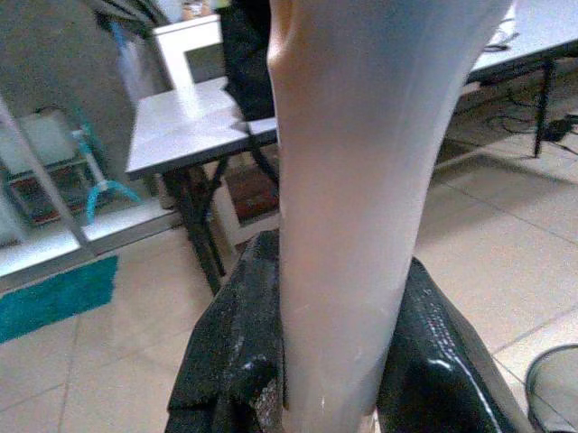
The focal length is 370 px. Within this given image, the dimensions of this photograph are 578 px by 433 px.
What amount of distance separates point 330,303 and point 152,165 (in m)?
0.580

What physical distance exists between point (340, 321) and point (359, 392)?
0.018 meters

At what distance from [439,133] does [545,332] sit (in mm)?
1053

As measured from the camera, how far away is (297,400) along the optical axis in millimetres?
70

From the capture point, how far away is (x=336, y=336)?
60 mm

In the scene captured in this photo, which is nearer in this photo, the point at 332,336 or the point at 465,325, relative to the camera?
the point at 332,336

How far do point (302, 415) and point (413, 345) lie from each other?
1.06 inches

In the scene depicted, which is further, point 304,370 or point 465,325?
point 465,325

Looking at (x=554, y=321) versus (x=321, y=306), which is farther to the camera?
(x=554, y=321)

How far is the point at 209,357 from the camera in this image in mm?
59

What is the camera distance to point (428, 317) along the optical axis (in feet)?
0.211

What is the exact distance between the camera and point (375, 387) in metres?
0.068

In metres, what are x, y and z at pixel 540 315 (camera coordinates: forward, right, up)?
(0.921, 0.622, -0.247)

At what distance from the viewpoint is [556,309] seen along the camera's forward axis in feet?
3.032

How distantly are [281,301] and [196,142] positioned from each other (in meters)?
0.601

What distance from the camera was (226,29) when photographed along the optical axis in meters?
0.589

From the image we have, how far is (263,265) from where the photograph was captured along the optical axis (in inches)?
2.84

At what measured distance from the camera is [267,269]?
71 mm

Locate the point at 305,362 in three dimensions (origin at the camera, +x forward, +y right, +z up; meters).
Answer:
(0.064, 0.002, -0.025)

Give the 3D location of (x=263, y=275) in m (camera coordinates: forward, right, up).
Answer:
(0.069, -0.006, -0.011)

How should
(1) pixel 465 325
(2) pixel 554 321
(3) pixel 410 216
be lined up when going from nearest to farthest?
(3) pixel 410 216
(1) pixel 465 325
(2) pixel 554 321

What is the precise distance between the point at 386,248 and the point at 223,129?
639 millimetres

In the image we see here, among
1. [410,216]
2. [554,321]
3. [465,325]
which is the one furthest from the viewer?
[554,321]
